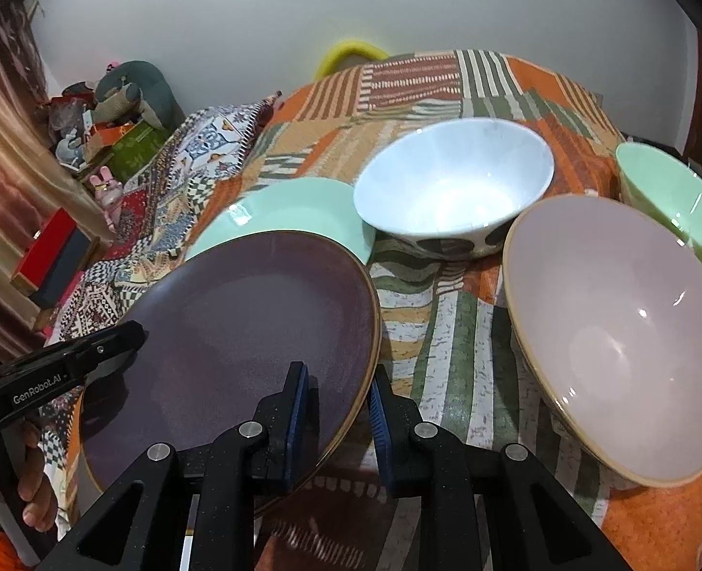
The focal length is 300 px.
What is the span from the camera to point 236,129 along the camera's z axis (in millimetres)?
565

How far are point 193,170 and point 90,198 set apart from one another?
1.18 metres

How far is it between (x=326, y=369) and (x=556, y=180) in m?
0.23

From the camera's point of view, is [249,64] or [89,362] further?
[249,64]

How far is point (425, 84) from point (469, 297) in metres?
0.49

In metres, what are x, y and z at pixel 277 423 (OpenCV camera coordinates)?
(-0.021, 0.040, 0.079)

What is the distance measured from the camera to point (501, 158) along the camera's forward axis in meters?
0.20

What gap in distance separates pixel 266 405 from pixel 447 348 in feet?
0.29

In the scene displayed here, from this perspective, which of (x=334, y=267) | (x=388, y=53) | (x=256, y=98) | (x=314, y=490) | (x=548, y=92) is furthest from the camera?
(x=256, y=98)

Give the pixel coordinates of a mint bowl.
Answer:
[669, 206]

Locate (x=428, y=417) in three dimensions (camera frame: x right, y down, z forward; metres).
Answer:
(0.035, 0.058, 0.122)

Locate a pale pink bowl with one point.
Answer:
(620, 333)

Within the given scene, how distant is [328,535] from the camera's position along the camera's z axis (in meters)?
0.11

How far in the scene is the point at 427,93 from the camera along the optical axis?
0.44m

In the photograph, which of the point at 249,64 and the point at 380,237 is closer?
the point at 380,237

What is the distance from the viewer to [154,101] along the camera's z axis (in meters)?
1.02

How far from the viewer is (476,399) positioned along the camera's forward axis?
0.12 m

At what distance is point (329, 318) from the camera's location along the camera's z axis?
5.78 inches

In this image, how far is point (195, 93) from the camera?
1151 mm
